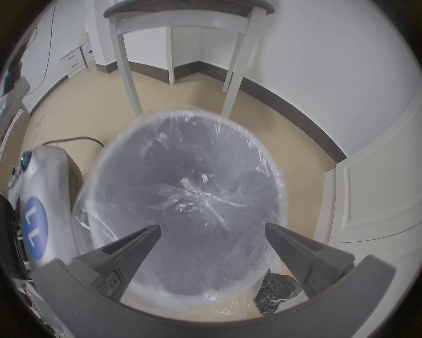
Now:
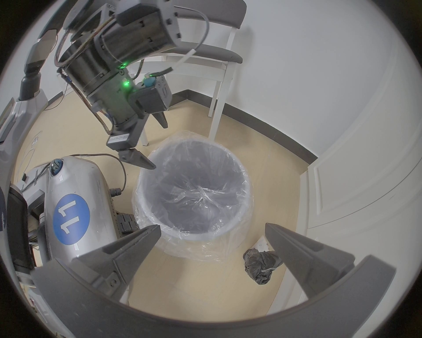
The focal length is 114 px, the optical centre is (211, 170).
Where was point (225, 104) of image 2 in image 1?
[244, 78]
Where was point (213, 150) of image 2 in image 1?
[225, 132]
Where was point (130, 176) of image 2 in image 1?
hidden
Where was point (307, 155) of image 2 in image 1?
[336, 152]
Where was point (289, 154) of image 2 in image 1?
[314, 146]
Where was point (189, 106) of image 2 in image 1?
[199, 80]
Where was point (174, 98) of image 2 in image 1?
[181, 70]
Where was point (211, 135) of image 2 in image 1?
[225, 112]
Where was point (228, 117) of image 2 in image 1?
[247, 94]
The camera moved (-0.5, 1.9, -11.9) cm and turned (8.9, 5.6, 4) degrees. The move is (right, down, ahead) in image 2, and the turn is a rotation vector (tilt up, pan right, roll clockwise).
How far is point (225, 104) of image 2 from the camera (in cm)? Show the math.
Same point in image 1: (244, 78)
Lens distortion: too large to triangulate
Estimated depth ~ 79.2 cm
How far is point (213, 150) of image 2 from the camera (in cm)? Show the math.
Same point in image 1: (225, 132)
Lens distortion: small
Corrected for the turn = (225, 132) rotated by (-8.9, -5.6, -4) degrees = (211, 151)
Shift in x = 211 - 213 = -2 px, too small to triangulate
Estimated depth ~ 28.6 cm
